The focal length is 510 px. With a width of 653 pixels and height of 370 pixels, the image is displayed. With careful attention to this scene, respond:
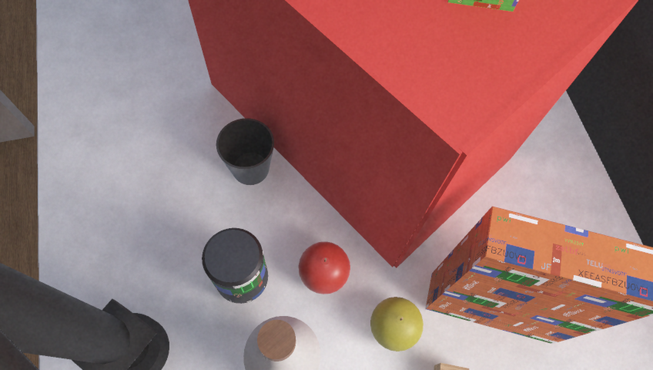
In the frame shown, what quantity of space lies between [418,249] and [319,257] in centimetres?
16.4

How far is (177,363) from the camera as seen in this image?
2.204ft

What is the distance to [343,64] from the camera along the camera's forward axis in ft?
1.541

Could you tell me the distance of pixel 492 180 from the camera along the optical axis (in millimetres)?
800

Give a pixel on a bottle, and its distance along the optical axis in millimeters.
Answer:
[282,346], 398 millimeters

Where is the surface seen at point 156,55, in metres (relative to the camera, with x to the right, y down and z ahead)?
(-0.290, -0.220, 0.872)

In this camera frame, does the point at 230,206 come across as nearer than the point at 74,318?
No

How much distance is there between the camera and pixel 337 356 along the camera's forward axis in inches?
26.91

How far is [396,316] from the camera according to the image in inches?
25.41

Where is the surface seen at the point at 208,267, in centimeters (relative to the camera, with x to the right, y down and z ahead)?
(-14.2, 9.9, 61.4)

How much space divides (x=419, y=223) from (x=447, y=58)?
196mm

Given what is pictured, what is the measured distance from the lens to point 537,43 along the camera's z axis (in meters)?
0.468

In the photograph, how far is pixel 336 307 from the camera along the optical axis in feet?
2.329

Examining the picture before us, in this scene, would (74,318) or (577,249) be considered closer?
(74,318)

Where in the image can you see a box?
[542, 278]

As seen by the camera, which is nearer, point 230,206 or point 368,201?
point 368,201

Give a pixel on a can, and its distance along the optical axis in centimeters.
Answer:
(236, 265), 61.7 centimeters

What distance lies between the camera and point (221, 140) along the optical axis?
28.67 inches

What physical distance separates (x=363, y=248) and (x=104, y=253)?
370 mm

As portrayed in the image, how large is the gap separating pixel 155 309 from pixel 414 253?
373 mm

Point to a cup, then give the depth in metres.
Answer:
(246, 149), 0.792 metres
